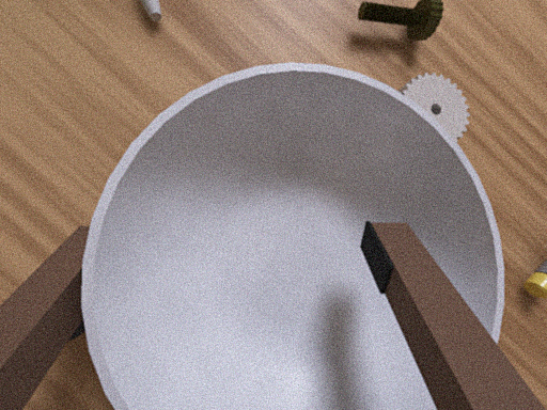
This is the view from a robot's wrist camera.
<question>What is the depth value of the bolt at (415, 18)? Don't use digits.</question>
<answer>Fourteen centimetres.</answer>
<question>how far past point (175, 319) is the bowl at (274, 246), depth-wise
Don't use digits.</question>
<answer>Two centimetres.</answer>
<question>How far would I have to move to get from the bolt at (415, 18) to the bowl at (274, 246) in a straight line? Don't use digits.</question>
<answer>Fourteen centimetres.</answer>
<question>How far away from the viewer does point (525, 276) sit? Don't use digits.</question>
<answer>Fifteen centimetres.</answer>
<question>What distance is point (46, 16) from the camera at? Don't use digits.</question>
<answer>Twelve centimetres.</answer>
